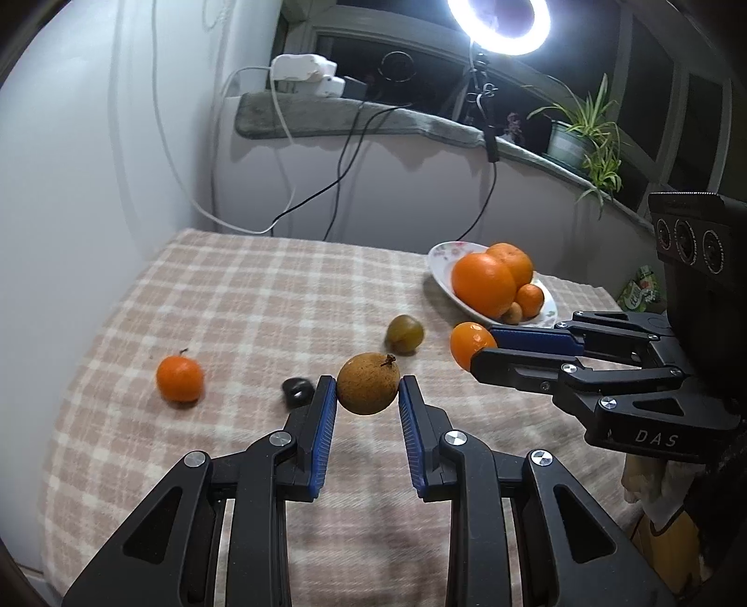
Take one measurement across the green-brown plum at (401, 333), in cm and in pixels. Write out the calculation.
Physical span ≈ 3.2 cm
Edges: (390, 323), (418, 347)
Span in the image = √((418 - 390)² + (347 - 323)²) = 37 px
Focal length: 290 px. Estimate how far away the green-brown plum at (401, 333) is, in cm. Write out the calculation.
Distance = focal length × physical span / span in the image = 290 × 3.2 / 37 = 25.1 cm
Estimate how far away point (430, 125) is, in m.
0.399
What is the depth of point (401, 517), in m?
0.144
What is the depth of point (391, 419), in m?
0.200
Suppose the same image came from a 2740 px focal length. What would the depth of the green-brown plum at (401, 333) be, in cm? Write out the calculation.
Distance = focal length × physical span / span in the image = 2740 × 3.2 / 37 = 237.0 cm
